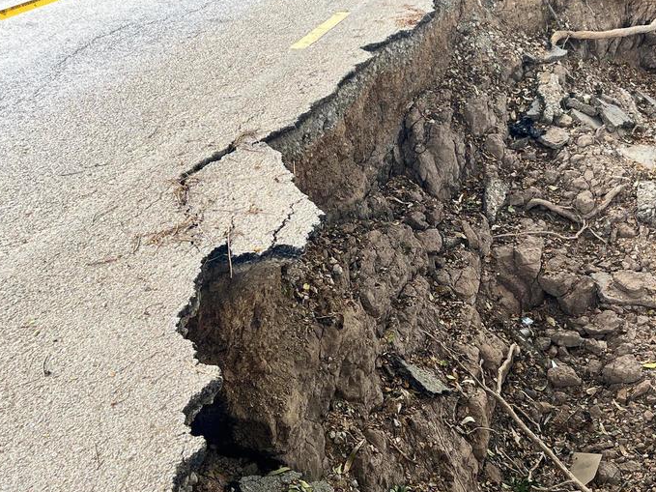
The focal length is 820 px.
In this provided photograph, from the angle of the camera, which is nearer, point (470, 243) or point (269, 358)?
point (269, 358)

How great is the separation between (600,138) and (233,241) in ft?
14.2

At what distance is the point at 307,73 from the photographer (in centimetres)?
557

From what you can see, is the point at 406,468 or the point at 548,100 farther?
the point at 548,100

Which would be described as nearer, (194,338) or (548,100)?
(194,338)

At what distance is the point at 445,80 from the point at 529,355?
2383 mm

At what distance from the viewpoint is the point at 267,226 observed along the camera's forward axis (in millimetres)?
3901

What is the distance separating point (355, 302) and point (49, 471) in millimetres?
2064

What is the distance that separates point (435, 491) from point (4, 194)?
8.59 ft

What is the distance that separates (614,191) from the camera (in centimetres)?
653

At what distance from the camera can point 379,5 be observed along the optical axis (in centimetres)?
697

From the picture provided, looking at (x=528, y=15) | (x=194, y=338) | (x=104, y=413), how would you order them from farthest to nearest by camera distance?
(x=528, y=15)
(x=194, y=338)
(x=104, y=413)

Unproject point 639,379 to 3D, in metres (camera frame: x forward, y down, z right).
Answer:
(5.41, 0.90, 2.10)

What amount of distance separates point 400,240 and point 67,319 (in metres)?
2.39

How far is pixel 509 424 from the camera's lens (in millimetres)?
4979

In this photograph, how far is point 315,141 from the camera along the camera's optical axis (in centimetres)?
495

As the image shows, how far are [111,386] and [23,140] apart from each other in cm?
239

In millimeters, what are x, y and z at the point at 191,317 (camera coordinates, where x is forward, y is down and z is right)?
(3476, 293, -557)

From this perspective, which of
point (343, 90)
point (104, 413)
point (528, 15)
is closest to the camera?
point (104, 413)

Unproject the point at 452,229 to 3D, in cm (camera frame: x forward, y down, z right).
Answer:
(577, -12, 89)

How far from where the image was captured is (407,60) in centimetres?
618

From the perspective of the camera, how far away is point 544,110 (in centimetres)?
704

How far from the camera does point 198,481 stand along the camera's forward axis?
3.02 meters
